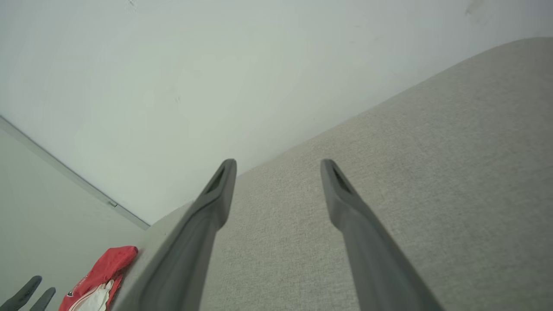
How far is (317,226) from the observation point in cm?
26.0

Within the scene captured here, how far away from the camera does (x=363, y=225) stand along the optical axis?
0.070 metres

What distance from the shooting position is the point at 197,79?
60.4cm

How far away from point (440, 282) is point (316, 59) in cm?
51.3

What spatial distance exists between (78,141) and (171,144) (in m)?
0.395

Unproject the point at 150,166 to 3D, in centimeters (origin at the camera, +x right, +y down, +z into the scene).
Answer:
(-48.5, 5.3, 81.4)

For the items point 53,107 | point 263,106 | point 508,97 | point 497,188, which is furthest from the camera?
point 53,107

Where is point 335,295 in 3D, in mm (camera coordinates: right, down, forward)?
(55, 132, 192)

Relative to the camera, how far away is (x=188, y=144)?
2.405 ft

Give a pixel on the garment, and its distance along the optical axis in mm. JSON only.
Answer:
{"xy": [101, 276], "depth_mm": 470}

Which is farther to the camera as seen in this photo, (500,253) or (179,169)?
(179,169)

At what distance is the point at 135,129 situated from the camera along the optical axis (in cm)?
72.6

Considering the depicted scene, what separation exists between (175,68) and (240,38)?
0.211m

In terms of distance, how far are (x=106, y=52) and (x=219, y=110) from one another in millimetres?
358

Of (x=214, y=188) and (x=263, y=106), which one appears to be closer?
(x=214, y=188)

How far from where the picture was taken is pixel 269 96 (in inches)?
23.81

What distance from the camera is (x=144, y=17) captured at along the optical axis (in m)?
0.535

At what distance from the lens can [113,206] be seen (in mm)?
961
